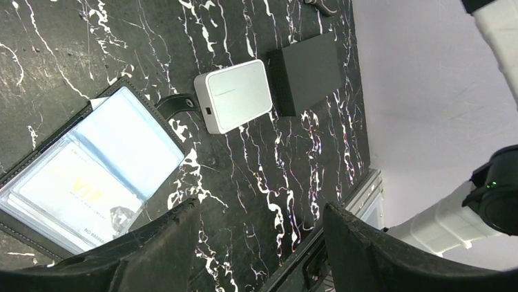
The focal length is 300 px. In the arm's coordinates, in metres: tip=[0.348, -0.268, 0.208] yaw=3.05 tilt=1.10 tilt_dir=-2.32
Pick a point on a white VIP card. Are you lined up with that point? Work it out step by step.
White VIP card: at (71, 190)
Spot straight below the gripper: (105, 175)
Error right in the image ≈ -0.028 m
Error up in the image ≈ -0.010 m
Image right, in the arm's axes = (cos(yaw), sin(yaw)) = (cos(3.05), sin(3.05)) = (-0.996, 0.091)
Image up, in the arm's axes = (-sin(yaw), cos(yaw)) = (-0.091, -0.996)
Move = error right × image right + error up × image up = -0.028 × (-0.996, 0.091) + (-0.010) × (-0.091, -0.996) = (0.029, 0.007) m
New position = tip + move = (0.348, -0.268) + (0.029, 0.007) = (0.377, -0.261) m
Length of the move = √(0.029² + 0.007²) = 0.030 m
Lined up (within 0.02 m)? 0.030 ≥ 0.02, so no
